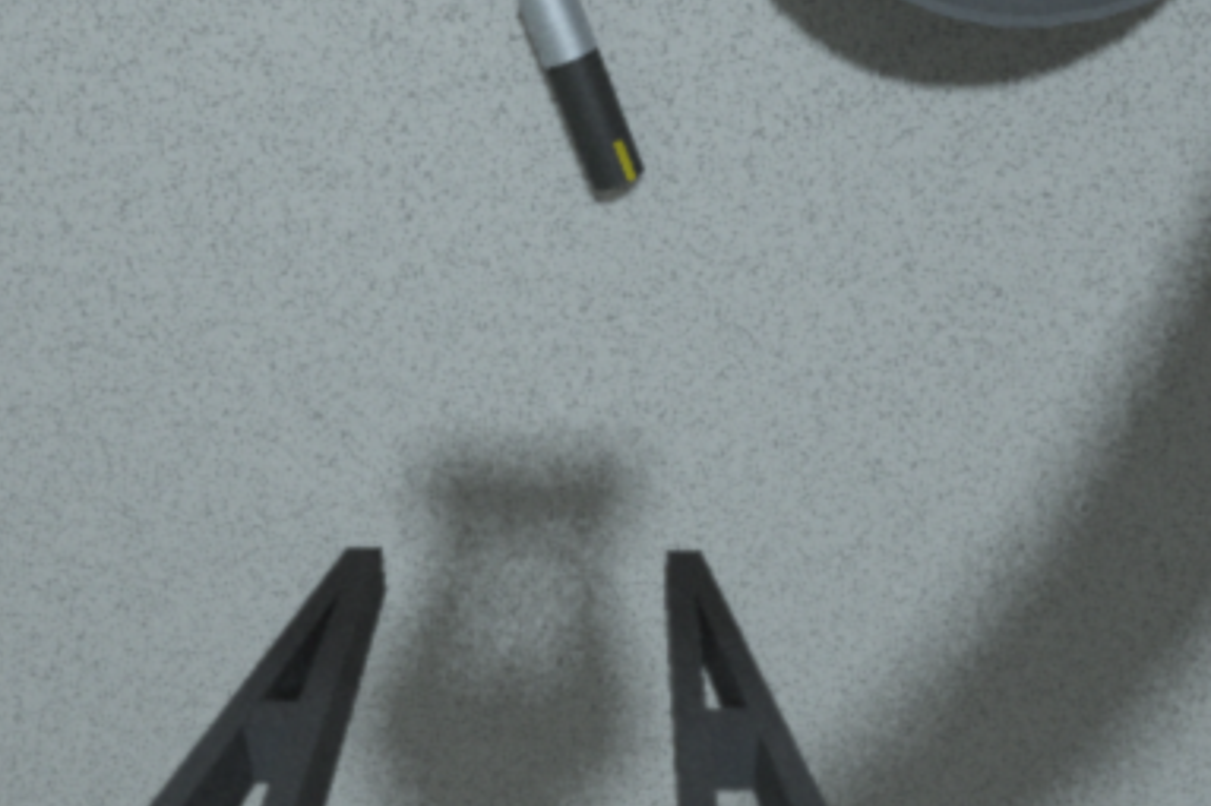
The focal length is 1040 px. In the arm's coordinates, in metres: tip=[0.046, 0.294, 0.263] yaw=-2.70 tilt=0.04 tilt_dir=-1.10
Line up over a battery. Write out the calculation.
Battery: at (580, 83)
Spot straight below the gripper: (583, 128)
Error right in the image ≈ -0.001 m
Error up in the image ≈ 0.015 m
Image right, in the arm's axes = (cos(yaw), sin(yaw)) = (cos(-2.70), sin(-2.70)) = (-0.904, -0.427)
Image up, in the arm's axes = (-sin(yaw), cos(yaw)) = (0.427, -0.904)
Move = error right × image right + error up × image up = -0.001 × (-0.904, -0.427) + 0.015 × (0.427, -0.904) = (0.007, -0.013) m
Goal = tip + move = (0.046, 0.294) + (0.007, -0.013) = (0.053, 0.281) m
Distance to move = √(0.007² + (-0.013)²) = 0.015 m
Lined up before the move (within 0.02 m)? 0.015 < 0.02, so yes
